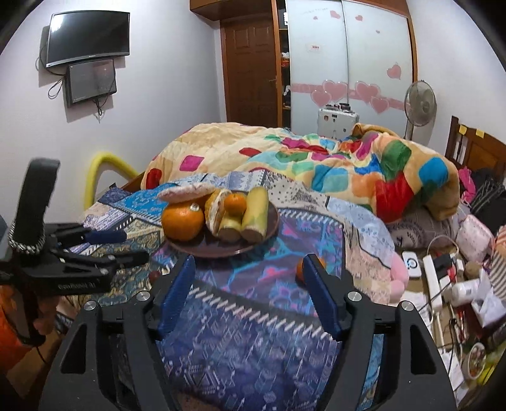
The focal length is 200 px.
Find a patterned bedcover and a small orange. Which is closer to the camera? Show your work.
Patterned bedcover: pixel (248, 343), depth ~ 16.4 cm
Small orange: pixel (234, 203), depth ~ 27.9 cm
Compare the depths: 16.4 < 27.9
Closer: patterned bedcover
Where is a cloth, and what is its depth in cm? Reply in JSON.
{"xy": [380, 171], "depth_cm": 54.9}
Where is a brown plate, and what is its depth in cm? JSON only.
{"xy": [204, 246], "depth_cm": 28.5}
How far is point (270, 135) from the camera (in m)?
0.942
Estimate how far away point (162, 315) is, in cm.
6.5
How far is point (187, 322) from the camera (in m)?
0.183
